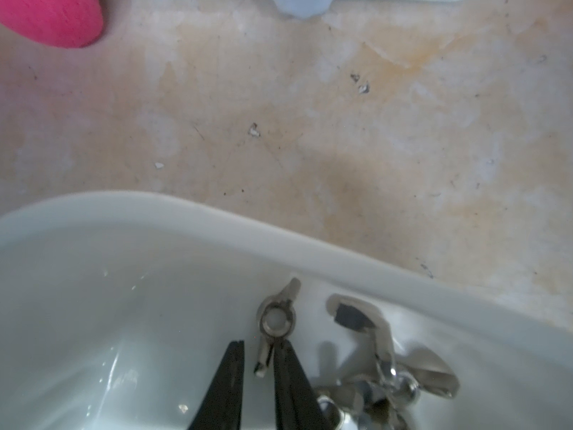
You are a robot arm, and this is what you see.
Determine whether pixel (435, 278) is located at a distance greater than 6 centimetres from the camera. Yep.
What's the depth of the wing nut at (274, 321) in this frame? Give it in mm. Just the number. 103
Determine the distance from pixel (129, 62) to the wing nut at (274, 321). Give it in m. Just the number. 0.129
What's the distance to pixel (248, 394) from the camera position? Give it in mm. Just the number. 100
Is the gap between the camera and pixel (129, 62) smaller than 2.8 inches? Nope.
